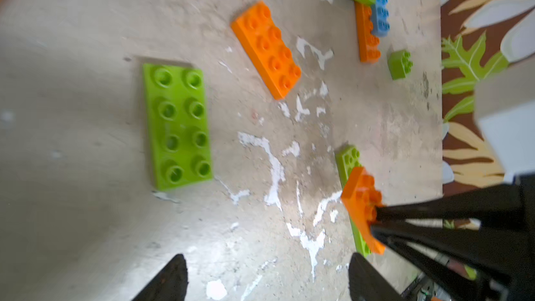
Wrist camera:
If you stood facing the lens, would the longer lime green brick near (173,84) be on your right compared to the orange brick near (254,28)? yes
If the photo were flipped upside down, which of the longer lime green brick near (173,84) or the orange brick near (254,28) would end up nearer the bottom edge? the orange brick
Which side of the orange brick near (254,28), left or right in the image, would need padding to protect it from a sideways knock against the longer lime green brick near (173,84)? left
